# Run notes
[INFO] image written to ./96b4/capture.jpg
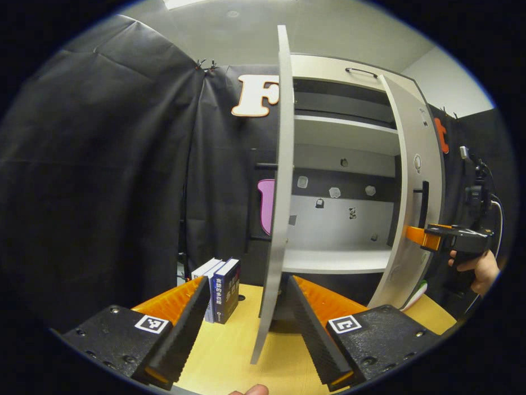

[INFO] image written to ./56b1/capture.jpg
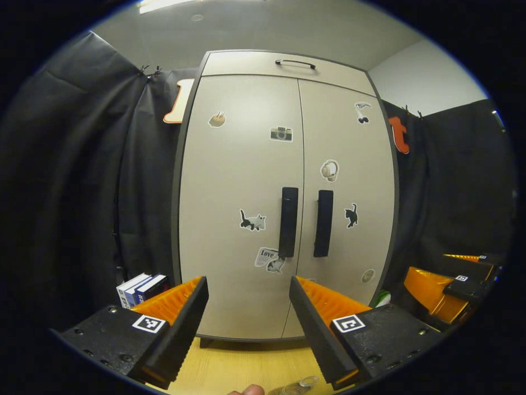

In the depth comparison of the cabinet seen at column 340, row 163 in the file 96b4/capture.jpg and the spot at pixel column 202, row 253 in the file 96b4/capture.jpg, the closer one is the cabinet seen at column 340, row 163 in the file 96b4/capture.jpg.
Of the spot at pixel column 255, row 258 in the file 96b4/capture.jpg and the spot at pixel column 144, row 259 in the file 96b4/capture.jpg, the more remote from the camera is the spot at pixel column 255, row 258 in the file 96b4/capture.jpg.
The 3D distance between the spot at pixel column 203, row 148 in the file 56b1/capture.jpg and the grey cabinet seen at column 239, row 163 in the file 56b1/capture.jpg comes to 8.2 centimetres.
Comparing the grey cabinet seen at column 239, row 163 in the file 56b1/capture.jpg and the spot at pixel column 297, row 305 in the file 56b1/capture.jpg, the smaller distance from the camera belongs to the spot at pixel column 297, row 305 in the file 56b1/capture.jpg.
